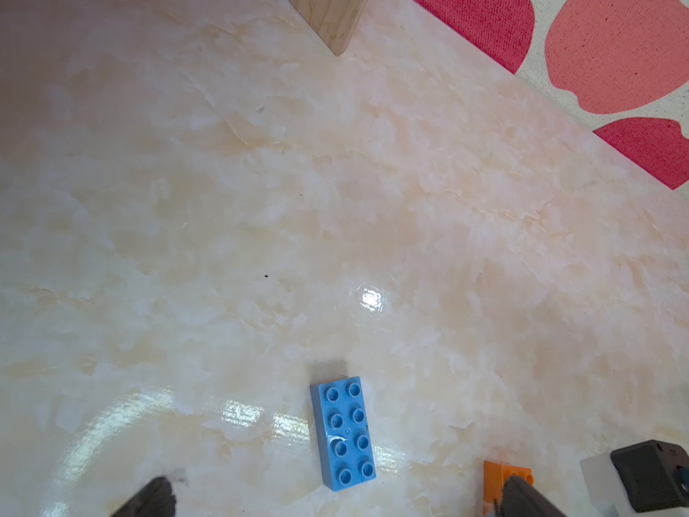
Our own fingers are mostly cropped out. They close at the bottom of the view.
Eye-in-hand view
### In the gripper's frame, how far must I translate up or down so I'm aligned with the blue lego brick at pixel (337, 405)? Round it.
The gripper should go 3 in down.

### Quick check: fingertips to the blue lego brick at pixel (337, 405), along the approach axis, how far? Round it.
4 in or so.

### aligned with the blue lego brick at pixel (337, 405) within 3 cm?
nope

